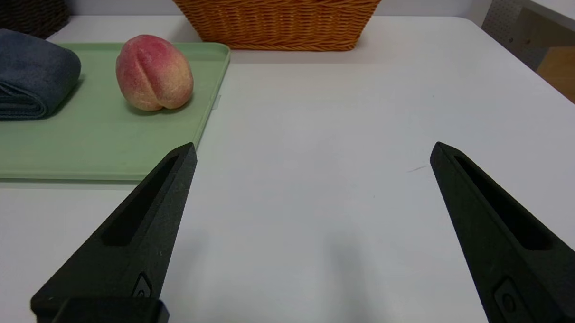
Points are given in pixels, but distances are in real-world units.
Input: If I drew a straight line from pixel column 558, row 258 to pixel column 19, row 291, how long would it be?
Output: 26cm
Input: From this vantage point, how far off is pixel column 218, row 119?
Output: 33cm
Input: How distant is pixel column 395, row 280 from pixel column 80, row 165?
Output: 27cm
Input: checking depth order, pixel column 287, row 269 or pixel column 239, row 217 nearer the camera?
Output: Pixel column 287, row 269
